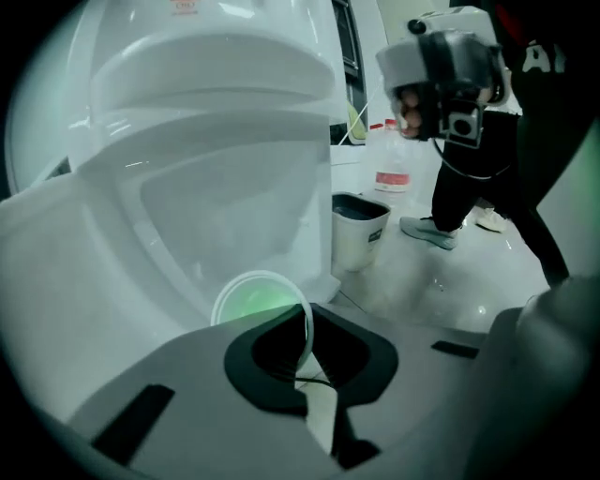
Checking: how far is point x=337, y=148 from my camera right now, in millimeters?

624 millimeters

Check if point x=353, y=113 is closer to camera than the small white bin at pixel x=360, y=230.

Nope

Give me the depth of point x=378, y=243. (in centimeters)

41.9 centimeters

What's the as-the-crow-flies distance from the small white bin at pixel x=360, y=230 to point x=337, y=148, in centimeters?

49.9 centimeters

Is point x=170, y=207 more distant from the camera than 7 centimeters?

Yep

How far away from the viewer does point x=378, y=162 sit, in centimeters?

62.9 centimeters

